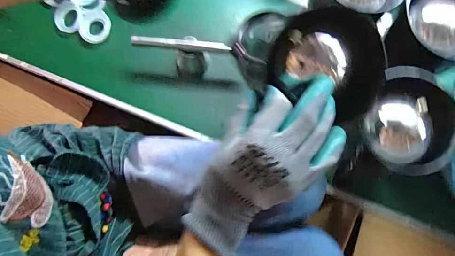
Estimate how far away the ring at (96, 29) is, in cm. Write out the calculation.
Edge pixels: (95, 9), (95, 44)
Physical span ≈ 6.8 cm
Span in pixels = 44 - 9 = 35 px
Focal length ≈ 320 px
Depth = focal length · physical span / span in pixels = 320 · 6.8 / 35 = 62.2 cm
